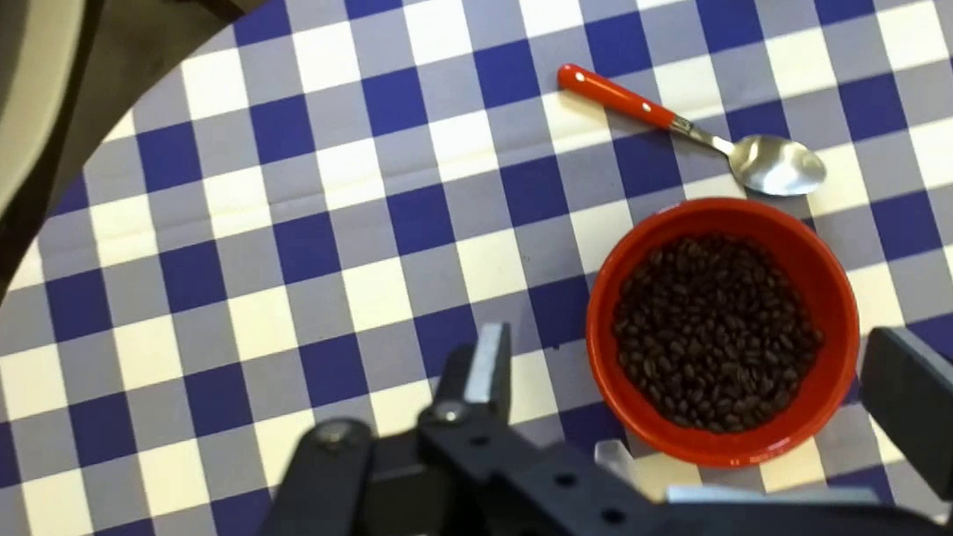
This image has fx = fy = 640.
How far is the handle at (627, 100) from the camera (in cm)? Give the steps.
True size ≈ 8.7 cm
Edges: (558, 71), (674, 120)
Size in pixels = √((674 - 558)² + (120 - 71)²) = 126 px
Depth = focal length · true size / size in pixels = 640 · 8.7 / 126 = 44.2 cm
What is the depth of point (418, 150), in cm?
45.4
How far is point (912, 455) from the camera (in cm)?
13.9
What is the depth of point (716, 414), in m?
0.426
